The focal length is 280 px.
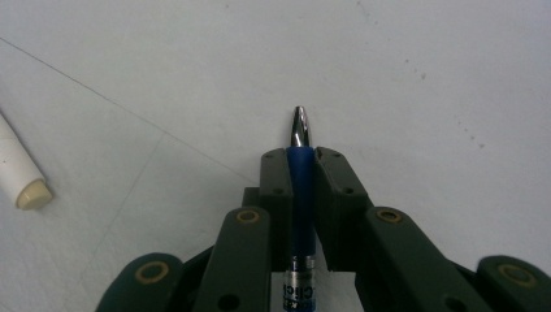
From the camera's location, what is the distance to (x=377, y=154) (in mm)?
113

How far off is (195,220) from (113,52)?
8.1cm

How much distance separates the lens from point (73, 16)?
125 millimetres

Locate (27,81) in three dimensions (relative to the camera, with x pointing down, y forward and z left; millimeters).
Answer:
(-33, 123, 109)

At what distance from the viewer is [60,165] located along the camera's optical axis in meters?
0.119

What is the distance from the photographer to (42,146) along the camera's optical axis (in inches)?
4.72

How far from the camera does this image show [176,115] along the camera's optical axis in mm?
119

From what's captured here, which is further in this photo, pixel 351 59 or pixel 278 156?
pixel 351 59

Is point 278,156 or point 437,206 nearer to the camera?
point 278,156

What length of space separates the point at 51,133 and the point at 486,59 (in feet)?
0.609

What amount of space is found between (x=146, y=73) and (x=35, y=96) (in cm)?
5.0

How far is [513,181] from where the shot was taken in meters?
0.110

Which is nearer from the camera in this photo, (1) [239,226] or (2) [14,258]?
(1) [239,226]

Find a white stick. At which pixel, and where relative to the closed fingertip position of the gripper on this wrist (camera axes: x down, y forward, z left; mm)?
(16,176), offset (1, -5, 108)

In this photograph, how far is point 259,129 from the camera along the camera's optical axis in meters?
0.116

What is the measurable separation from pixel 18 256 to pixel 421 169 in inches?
6.61

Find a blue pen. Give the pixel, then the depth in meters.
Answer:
(300, 195), 0.090 meters

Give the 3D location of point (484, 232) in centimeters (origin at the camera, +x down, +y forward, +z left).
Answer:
(3.0, 10.9, -8.1)

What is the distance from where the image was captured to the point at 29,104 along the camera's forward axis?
12.2cm
